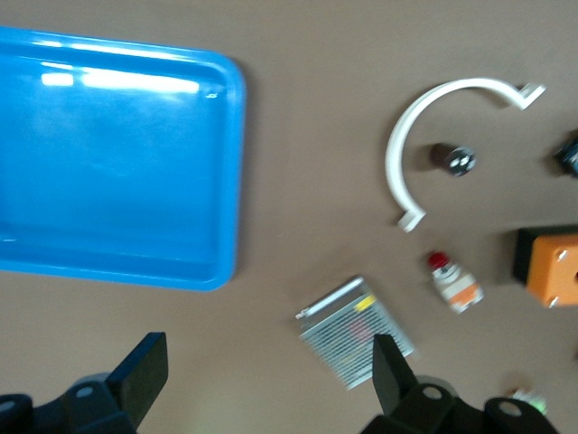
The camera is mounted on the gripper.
Can you see if the blue tray at pixel (121,142) is left of the fingertips? (Y/N)
Y
The gripper needs to line up with the white curved clip at pixel (520,99); what side-to-side move does that take? (Unit: inches) Reply in plain English.
For the white curved clip at pixel (520,99): 9.5 inches right.
remaining gripper advance to the blue tray at pixel (121,142)? (Unit: inches) Reply in plain English.
9.4 inches forward.
Camera-to-white curved clip at pixel (520,99) range? (Unit: inches) Reply in plain English.
About 13.8 inches from the camera.
